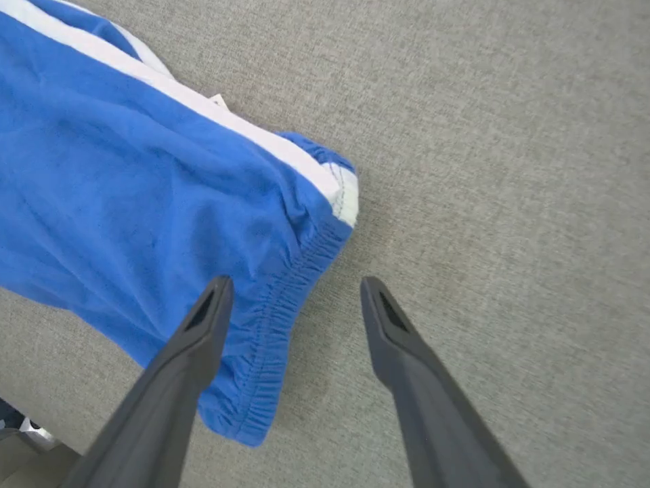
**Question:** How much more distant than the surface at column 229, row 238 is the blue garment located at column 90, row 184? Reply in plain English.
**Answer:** The blue garment located at column 90, row 184 sits 2.1 cm further back.

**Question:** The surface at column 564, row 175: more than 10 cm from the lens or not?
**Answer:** Yes

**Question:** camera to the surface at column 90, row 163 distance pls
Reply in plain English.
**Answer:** That's 16.1 cm.

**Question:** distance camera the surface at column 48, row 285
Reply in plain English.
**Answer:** Roughly 16.1 cm.

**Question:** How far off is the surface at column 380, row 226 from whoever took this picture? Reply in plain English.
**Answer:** About 16.5 cm from the camera.

